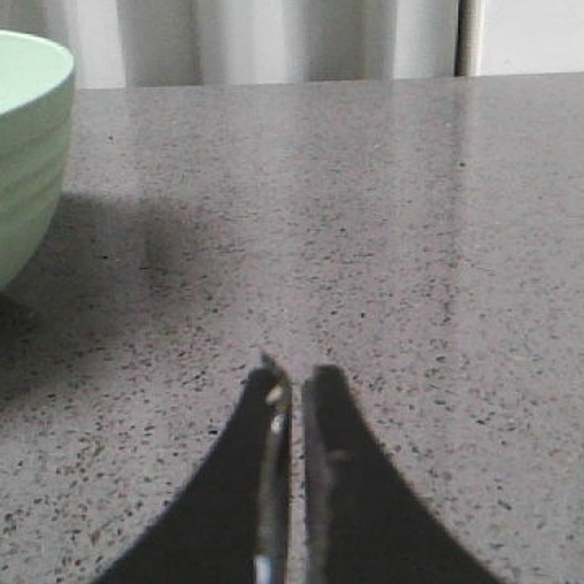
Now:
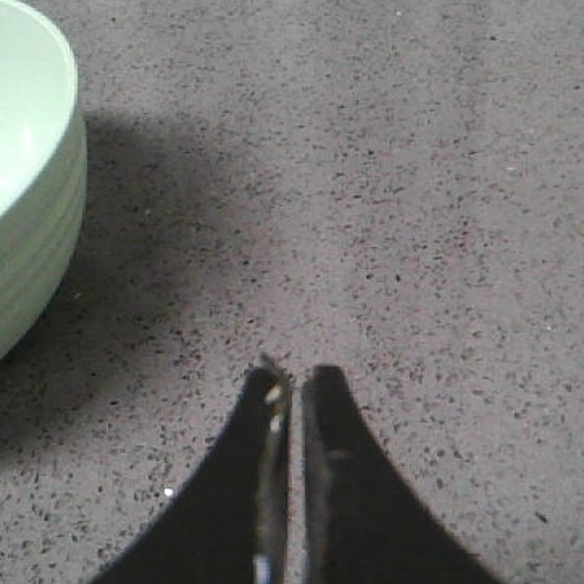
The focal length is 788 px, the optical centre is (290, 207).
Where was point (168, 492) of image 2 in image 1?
[95, 471]
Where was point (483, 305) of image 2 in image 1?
[447, 338]
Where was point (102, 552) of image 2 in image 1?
[10, 517]
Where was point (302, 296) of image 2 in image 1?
[263, 324]
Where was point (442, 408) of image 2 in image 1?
[402, 413]
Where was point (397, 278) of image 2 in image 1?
[362, 315]
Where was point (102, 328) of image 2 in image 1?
[52, 339]
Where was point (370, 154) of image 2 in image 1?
[342, 230]
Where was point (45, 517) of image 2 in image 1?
out of view
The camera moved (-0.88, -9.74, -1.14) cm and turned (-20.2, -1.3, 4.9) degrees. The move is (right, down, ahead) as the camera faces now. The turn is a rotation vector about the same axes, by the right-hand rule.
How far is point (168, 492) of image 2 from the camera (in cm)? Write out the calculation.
Match in image 1: (95, 471)
Lens distortion: small
Without the rotation = (95, 471) rotated by (20.2, 1.3, -4.9) degrees = (134, 197)
Parallax in y = 197 − 492 = -295 px
Pixels from centre = 197 − 207 = -10 px
Depth = (focal length × move down − pixels from centre × move ahead) / parallax = (788 × (-9.74) − (-10) × (-1.14)) / (-295) = (-7675.12 − 11.4) / (-295) = -7686.52 / (-295) = 26.1 cm
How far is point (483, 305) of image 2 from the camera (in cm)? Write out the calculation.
Match in image 1: (447, 338)
Lens distortion: small
Without the rotation = (447, 338) rotated by (20.2, 1.3, -4.9) degrees = (466, 43)
Parallax in y = 43 − 305 = -262 px
Pixels from centre = 43 − 207 = -164 px
Depth = (focal length × move down − pixels from centre × move ahead) / parallax = (788 × (-9.74) − (-164) × (-1.14)) / (-262) = (-7675.12 − 186.96) / (-262) = -7862.08 / (-262) = 30.0 cm
